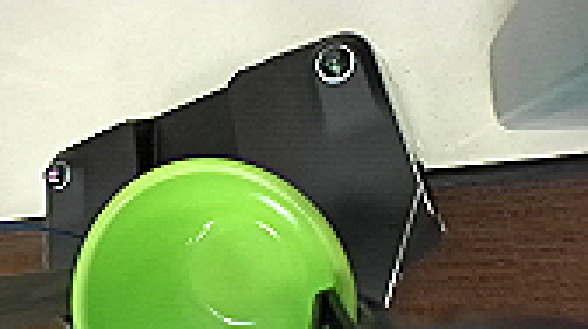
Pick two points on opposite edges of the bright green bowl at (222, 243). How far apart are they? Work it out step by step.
Physical span ≈ 12.2 cm
Edges: (85, 243), (337, 243)
Span in the image = 337 - 85 = 252 px
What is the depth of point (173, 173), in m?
0.16
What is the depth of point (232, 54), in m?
0.82
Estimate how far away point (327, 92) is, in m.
0.43
